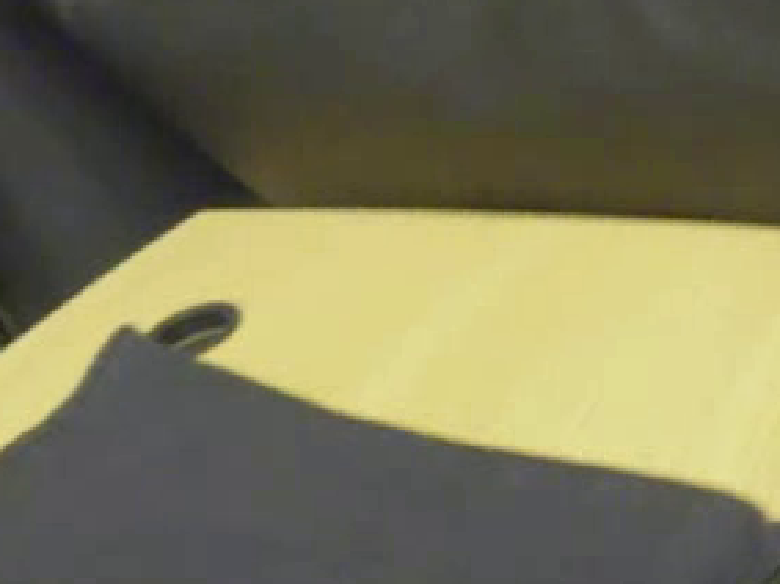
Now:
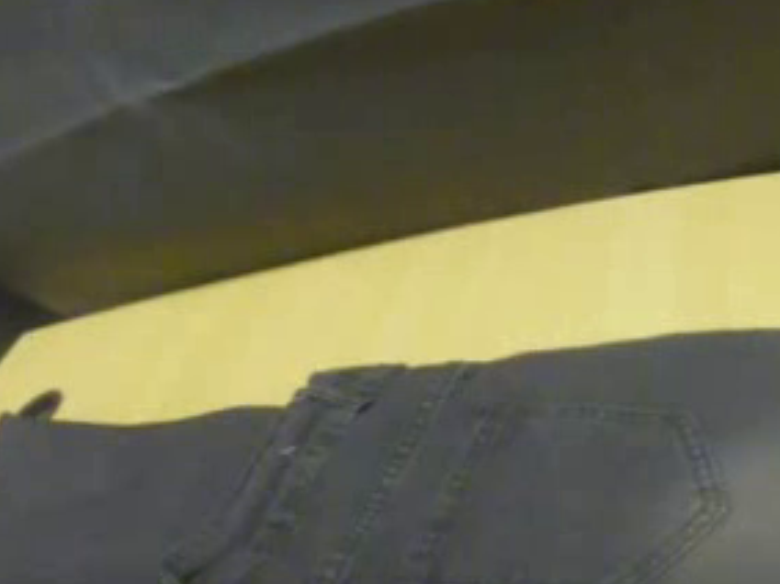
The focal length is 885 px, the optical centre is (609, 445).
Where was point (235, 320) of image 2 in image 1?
[555, 293]
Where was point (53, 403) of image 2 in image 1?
[214, 329]
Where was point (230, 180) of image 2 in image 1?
[629, 65]
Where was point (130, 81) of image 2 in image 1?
out of view
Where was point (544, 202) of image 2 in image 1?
out of view
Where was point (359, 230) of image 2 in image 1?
out of view
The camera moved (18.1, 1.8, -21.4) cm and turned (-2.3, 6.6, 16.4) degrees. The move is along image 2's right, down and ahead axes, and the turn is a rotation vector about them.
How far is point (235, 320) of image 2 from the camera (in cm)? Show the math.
In image 1: (555, 293)
Lens distortion: too large to triangulate
Depth by eye ≈ 58.3 cm
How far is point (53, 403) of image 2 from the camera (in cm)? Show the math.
In image 1: (214, 329)
Lens distortion: too large to triangulate
Depth by eye ≈ 58.2 cm
